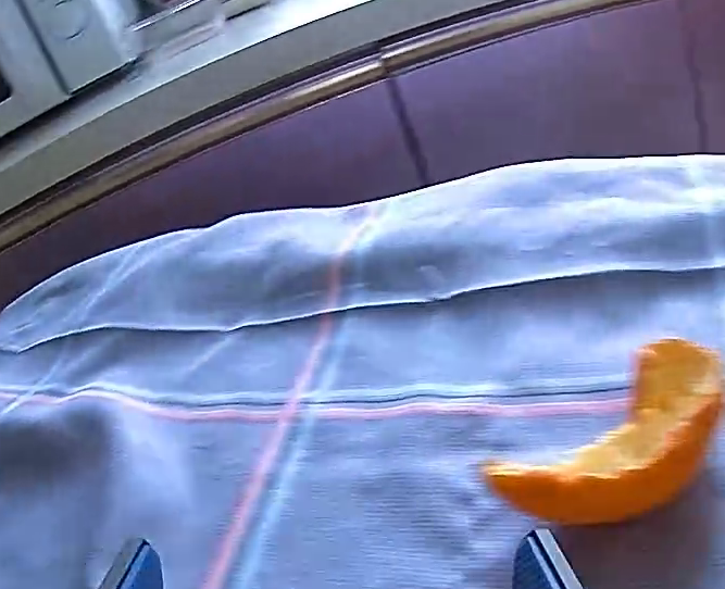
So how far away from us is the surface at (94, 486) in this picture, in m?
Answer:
0.255 metres.
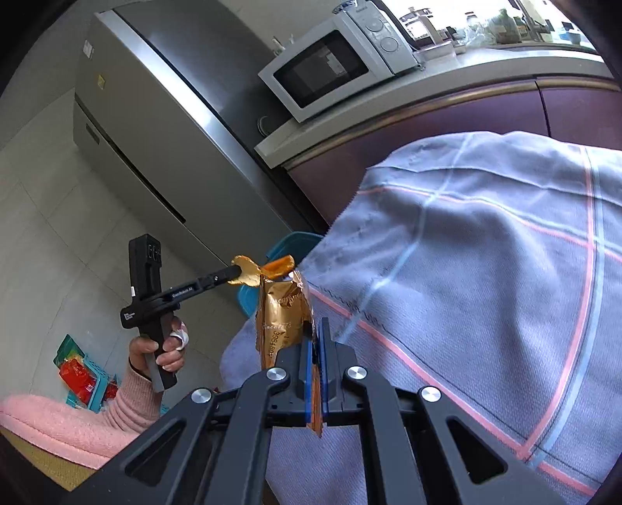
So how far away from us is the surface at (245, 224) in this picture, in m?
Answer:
0.789 metres.
